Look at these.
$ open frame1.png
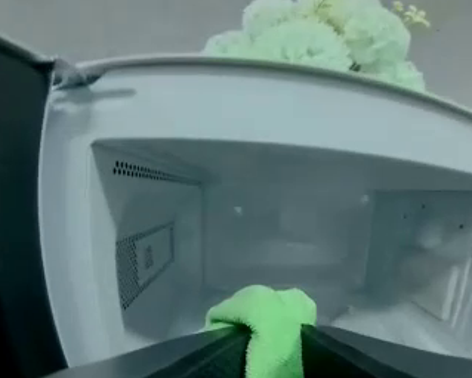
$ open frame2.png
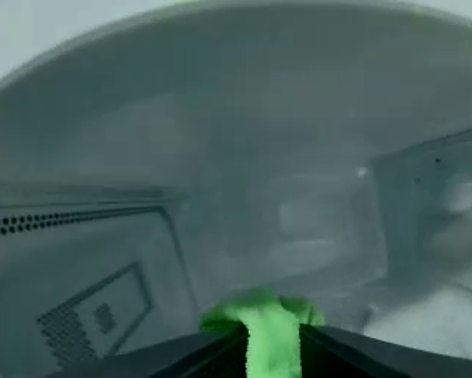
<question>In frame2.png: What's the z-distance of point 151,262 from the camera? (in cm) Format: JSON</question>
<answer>{"answer_cm": 24.8}</answer>
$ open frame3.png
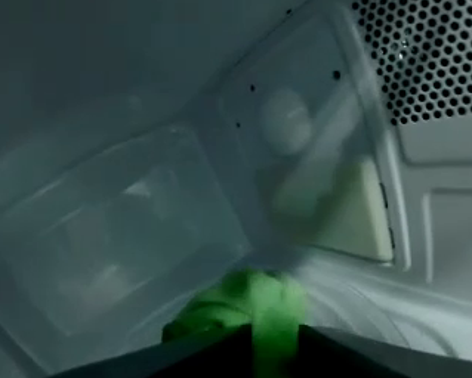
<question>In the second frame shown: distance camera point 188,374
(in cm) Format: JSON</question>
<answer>{"answer_cm": 5.9}</answer>
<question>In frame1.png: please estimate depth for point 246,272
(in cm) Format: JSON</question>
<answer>{"answer_cm": 35.3}</answer>
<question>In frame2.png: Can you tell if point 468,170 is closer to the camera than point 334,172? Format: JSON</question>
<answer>{"answer": true}</answer>
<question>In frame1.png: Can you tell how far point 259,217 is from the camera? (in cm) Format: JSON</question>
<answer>{"answer_cm": 35.5}</answer>
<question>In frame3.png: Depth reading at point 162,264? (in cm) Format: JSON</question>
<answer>{"answer_cm": 23.6}</answer>
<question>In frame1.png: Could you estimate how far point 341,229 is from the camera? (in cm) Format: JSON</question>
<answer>{"answer_cm": 35.1}</answer>
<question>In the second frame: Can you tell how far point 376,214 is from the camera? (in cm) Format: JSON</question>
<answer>{"answer_cm": 28.4}</answer>
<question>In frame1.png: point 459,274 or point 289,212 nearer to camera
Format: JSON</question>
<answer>{"answer": "point 459,274"}</answer>
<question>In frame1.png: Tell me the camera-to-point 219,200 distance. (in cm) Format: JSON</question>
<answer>{"answer_cm": 35.5}</answer>
